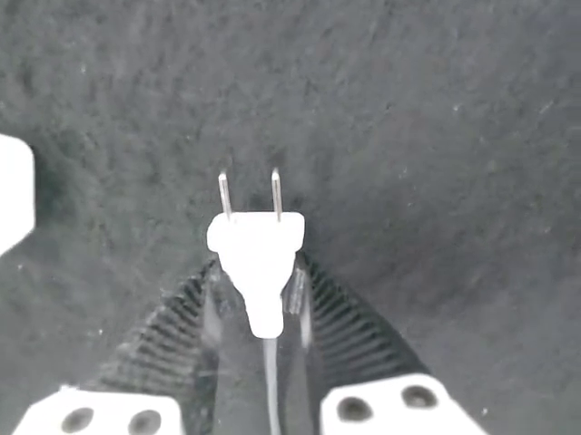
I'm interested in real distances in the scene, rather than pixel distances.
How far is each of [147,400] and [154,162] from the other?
2.54 inches

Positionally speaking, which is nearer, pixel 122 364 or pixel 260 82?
pixel 122 364

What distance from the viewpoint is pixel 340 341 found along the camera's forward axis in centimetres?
9.1

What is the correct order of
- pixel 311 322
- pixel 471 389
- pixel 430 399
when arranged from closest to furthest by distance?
pixel 430 399, pixel 311 322, pixel 471 389

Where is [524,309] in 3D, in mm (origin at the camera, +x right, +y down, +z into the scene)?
(79, 33, 137)

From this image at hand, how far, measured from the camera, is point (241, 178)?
0.117 m

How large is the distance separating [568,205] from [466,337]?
0.054 m

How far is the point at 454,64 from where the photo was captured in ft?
0.344

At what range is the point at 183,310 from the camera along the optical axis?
0.098m

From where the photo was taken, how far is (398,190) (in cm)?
11.9

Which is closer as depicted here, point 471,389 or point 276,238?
point 276,238

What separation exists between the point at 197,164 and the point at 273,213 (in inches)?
1.01

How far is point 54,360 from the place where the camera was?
0.146 metres

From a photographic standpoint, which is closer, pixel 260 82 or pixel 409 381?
pixel 409 381

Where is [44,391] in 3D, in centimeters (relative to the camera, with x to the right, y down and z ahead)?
(-8.9, 6.7, 15.2)

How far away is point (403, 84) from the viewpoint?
107 mm

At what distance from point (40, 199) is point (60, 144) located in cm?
1.9

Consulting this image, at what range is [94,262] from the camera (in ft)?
0.423

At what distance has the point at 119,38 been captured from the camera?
0.102m

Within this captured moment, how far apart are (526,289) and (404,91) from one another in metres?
0.078

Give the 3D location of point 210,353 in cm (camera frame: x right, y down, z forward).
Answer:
(-1.6, 3.1, 9.0)

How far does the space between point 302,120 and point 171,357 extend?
0.066 metres

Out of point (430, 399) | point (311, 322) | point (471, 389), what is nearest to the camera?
point (430, 399)
